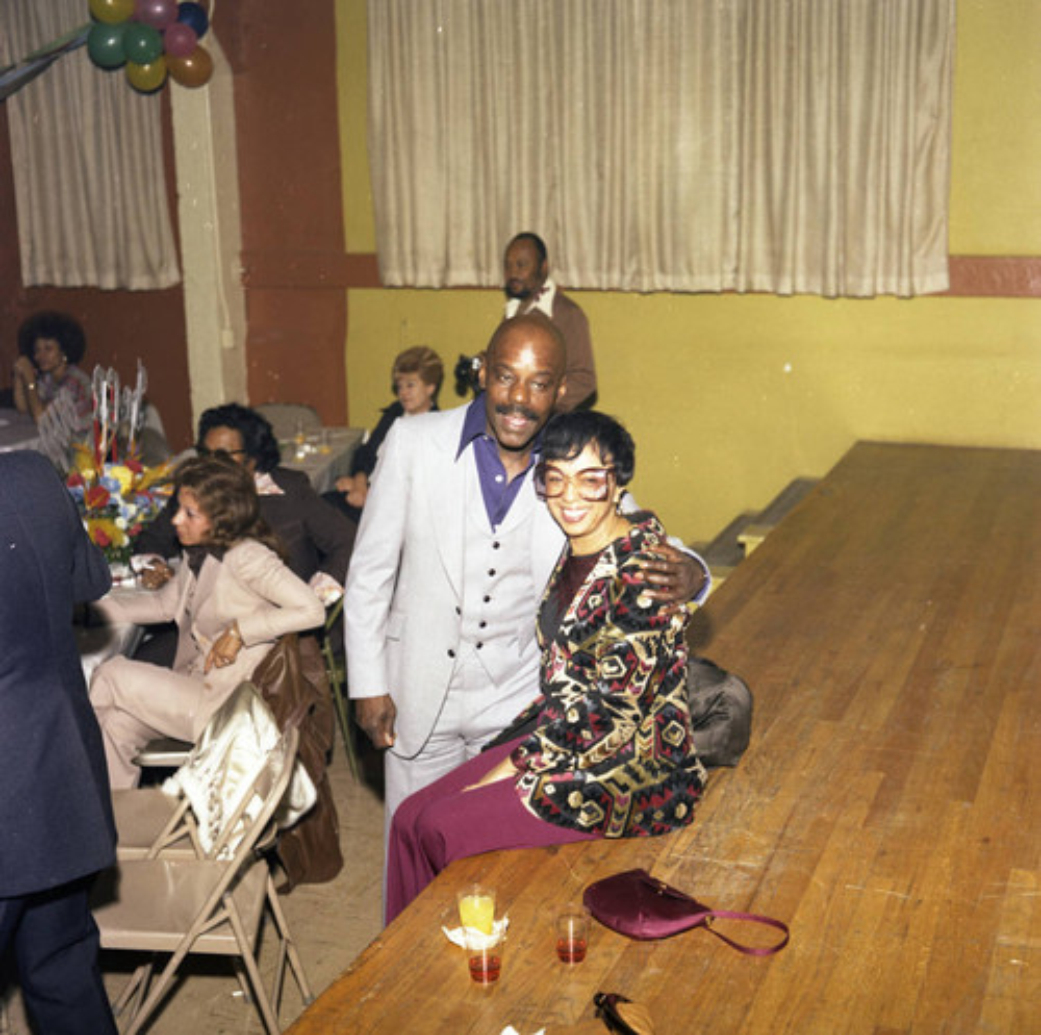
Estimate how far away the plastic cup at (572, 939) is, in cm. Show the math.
Endpoints: (574, 907), (570, 965)
Real size: about 10.7 cm
Size in the image = sqrt((574 - 570)^2 + (965 - 907)^2) = 58 px
Focal length: about 1330 px
Distance from the camera = focal length * real size / size in the image = 1330 * 10.7 / 58 = 245.4 cm
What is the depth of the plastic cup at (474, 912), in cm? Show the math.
Endpoints: (477, 884), (477, 932)
Real size: about 8.8 cm
Size in the image = 932 - 884 = 48 px
Distance from the camera = focal length * real size / size in the image = 1330 * 8.8 / 48 = 243.8 cm
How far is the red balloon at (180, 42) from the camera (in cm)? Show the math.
Endpoints: (177, 21), (177, 58)
Real size: about 21.5 cm
Size in the image = 58 - 21 = 37 px
Distance from the camera = focal length * real size / size in the image = 1330 * 21.5 / 37 = 772.8 cm
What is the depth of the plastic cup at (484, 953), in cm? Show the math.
Endpoints: (478, 930), (485, 986)
Real size: about 10.2 cm
Size in the image = sqrt((485 - 478)^2 + (986 - 930)^2) = 56 px
Distance from the camera = focal length * real size / size in the image = 1330 * 10.2 / 56 = 242.2 cm
